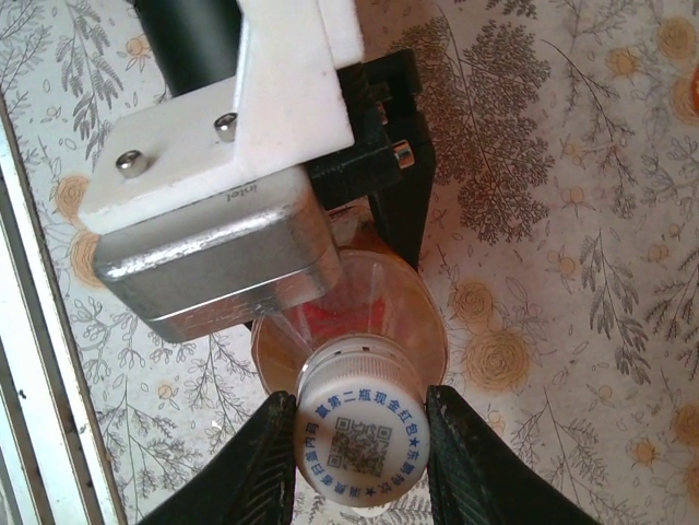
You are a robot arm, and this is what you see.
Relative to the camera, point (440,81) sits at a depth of 10.8 inches.
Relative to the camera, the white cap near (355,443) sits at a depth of 3.5 inches.
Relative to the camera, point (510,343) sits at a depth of 11.0 inches.
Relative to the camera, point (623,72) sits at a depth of 10.9 inches.
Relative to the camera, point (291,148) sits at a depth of 3.1 inches.
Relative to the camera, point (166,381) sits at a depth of 10.8 inches.
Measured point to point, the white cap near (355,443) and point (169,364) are 8.7 inches apart.
